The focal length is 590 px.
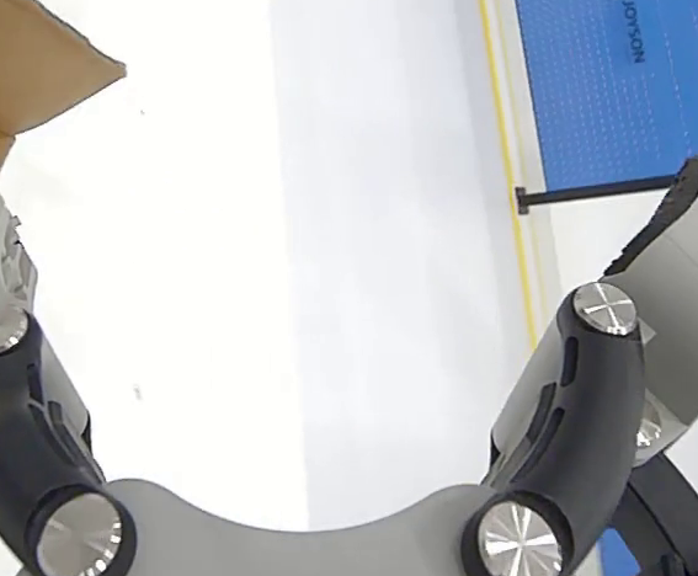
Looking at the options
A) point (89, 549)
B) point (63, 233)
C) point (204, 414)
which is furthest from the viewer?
point (204, 414)

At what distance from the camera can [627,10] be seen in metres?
2.49

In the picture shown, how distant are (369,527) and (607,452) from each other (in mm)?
27

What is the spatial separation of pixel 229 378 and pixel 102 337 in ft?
0.33

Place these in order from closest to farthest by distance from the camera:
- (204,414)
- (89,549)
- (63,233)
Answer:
(89,549)
(63,233)
(204,414)

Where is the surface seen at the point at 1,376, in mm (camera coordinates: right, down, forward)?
(-46, 12, 79)

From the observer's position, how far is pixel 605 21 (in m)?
2.56

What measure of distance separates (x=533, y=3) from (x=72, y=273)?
292.1cm

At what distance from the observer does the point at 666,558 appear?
0.290 ft

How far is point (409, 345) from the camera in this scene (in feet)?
6.21

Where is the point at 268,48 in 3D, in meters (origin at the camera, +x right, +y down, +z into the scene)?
(-0.075, -0.193, 0.463)

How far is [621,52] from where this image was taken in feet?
8.40

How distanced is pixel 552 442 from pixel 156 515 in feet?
0.14

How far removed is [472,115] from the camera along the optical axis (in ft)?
7.89

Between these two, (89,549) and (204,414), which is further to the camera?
(204,414)

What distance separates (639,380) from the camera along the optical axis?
7.8 cm

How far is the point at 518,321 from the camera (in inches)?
101.04

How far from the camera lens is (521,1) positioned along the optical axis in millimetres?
2731

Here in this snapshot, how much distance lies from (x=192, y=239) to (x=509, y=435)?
34.2cm

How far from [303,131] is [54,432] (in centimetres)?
152.9

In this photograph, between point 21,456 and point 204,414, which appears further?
point 204,414

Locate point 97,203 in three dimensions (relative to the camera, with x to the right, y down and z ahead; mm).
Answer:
(-155, -47, 346)
